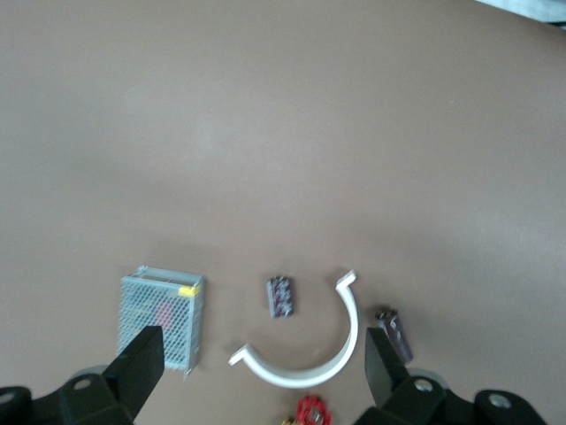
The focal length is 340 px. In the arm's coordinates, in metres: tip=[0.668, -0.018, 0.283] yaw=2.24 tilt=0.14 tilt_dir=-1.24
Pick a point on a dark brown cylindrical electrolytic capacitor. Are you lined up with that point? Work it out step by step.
Dark brown cylindrical electrolytic capacitor: at (387, 319)
Spot straight below the gripper: (306, 254)
Error right in the image ≈ 0.099 m
Error up in the image ≈ -0.076 m
Image right, in the arm's axes = (cos(yaw), sin(yaw)) = (cos(2.24), sin(2.24)) = (-0.620, 0.784)
Image up, in the arm's axes = (-sin(yaw), cos(yaw)) = (-0.784, -0.620)
Move = error right × image right + error up × image up = 0.099 × (-0.620, 0.784) + (-0.076) × (-0.784, -0.620) = (-0.002, 0.125) m
New position = tip + move = (0.668, -0.018) + (-0.002, 0.125) = (0.666, 0.107) m
Length of the move = √((-0.002)² + 0.125²) = 0.125 m
Lined up (within 0.02 m)? 0.125 ≥ 0.02, so no
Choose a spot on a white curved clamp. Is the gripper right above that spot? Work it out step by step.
White curved clamp: at (287, 378)
Spot straight below the gripper: (306, 254)
Error right in the image ≈ -0.025 m
Error up in the image ≈ -0.161 m
Image right, in the arm's axes = (cos(yaw), sin(yaw)) = (cos(2.24), sin(2.24)) = (-0.620, 0.784)
Image up, in the arm's axes = (-sin(yaw), cos(yaw)) = (-0.784, -0.620)
Move = error right × image right + error up × image up = -0.025 × (-0.620, 0.784) + (-0.161) × (-0.784, -0.620) = (0.142, 0.080) m
New position = tip + move = (0.668, -0.018) + (0.142, 0.080) = (0.810, 0.062) m
Length of the move = √(0.142² + 0.080²) = 0.163 m
Lined up (within 0.02 m)? 0.163 ≥ 0.02, so no
